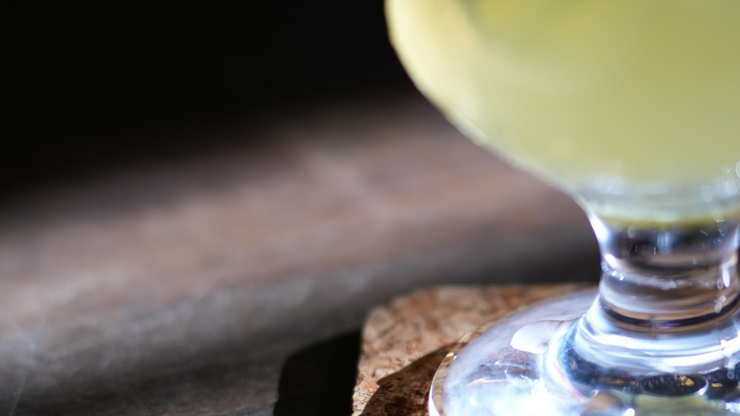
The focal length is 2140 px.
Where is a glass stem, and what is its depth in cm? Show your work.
Position in the image: (669, 273)
Opposite edges: (602, 273), (737, 272)
Span in the image = √((737 - 602)² + (273 - 272)²) = 135 px
Physical span ≈ 1.9 cm
Distance = focal length × physical span / span in the image = 2140 × 1.9 / 135 = 30.1 cm
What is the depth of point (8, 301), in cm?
36.6
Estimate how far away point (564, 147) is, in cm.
27.8
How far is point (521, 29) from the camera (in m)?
0.27
